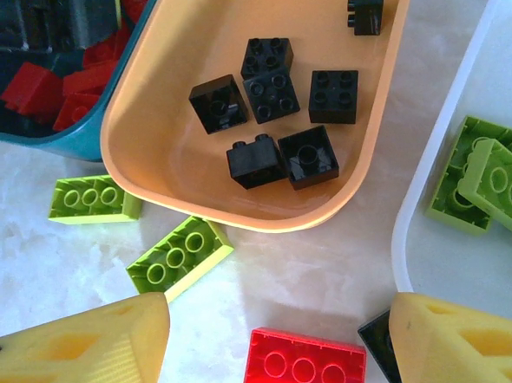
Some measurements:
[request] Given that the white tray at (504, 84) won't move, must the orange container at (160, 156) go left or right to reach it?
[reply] Right
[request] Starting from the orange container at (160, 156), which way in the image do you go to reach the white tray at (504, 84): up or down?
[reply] Up
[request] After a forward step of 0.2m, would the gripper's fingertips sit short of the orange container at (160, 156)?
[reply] No
